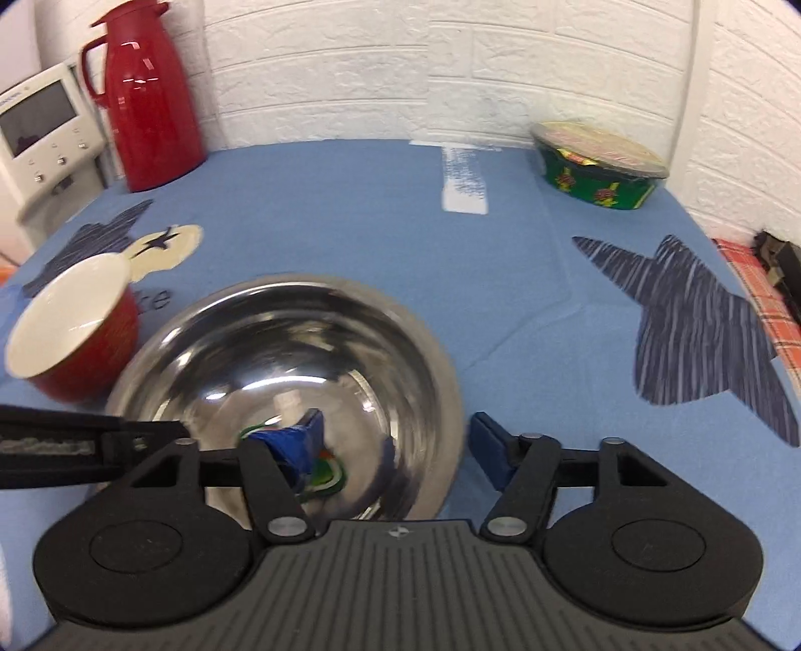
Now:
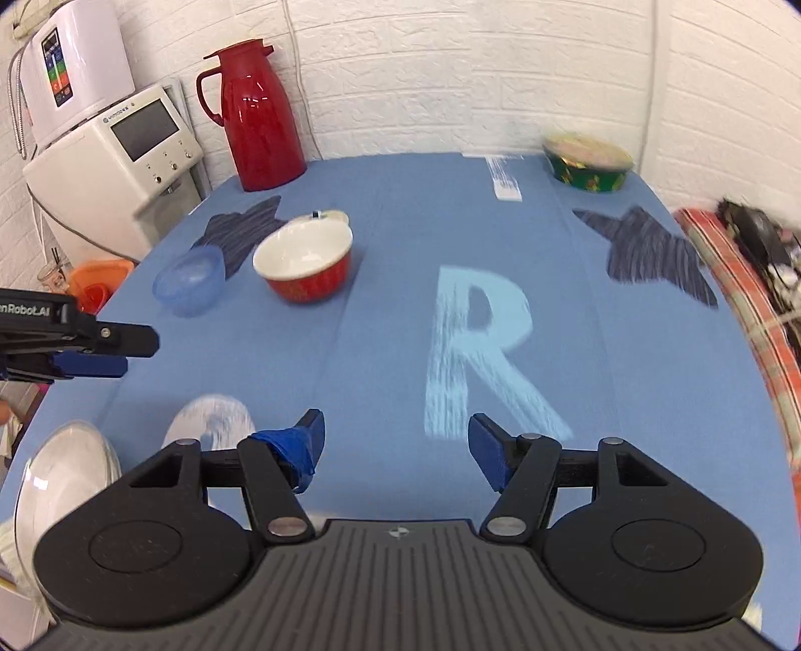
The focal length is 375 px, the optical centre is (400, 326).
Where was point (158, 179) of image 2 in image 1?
[40, 177]
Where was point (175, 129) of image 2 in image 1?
[73, 115]
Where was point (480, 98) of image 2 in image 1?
[441, 61]
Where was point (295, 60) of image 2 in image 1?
[199, 20]
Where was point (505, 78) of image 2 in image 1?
[480, 34]
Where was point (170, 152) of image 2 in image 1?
[61, 143]
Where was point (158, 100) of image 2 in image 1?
[58, 82]
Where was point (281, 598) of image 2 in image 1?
on the gripper
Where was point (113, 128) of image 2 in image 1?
[1, 117]
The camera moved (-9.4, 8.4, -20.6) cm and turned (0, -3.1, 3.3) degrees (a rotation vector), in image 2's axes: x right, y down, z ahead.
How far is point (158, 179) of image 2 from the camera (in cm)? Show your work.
In image 1: (40, 177)
Lens distortion: too large to triangulate
Estimated depth ≈ 58.5 cm
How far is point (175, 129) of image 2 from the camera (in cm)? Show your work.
In image 1: (73, 115)
Lens distortion: too large to triangulate
Estimated depth ≈ 62.2 cm
